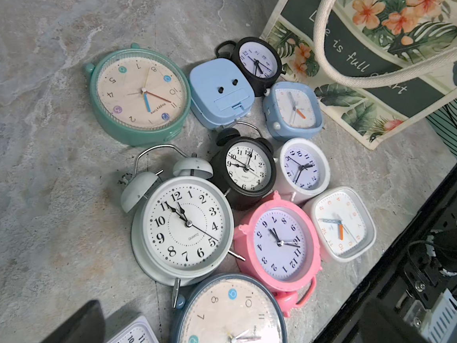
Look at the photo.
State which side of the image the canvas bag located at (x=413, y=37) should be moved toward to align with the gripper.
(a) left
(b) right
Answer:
a
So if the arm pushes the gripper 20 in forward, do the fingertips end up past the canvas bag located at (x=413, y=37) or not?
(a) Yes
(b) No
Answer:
a
